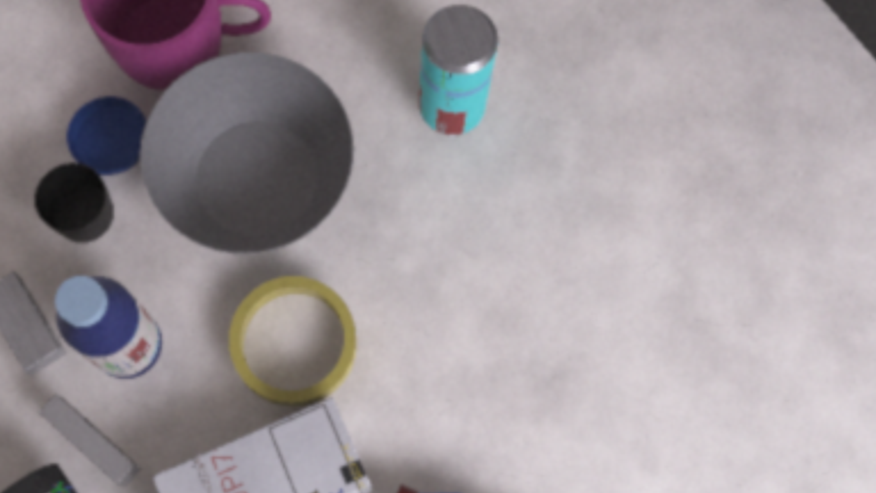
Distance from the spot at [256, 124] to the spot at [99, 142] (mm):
124 mm
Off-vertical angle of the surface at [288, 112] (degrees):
30 degrees
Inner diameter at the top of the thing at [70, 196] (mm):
52 mm
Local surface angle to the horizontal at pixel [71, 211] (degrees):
0 degrees
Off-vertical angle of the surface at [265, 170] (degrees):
90 degrees
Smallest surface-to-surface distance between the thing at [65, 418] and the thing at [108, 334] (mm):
33 mm
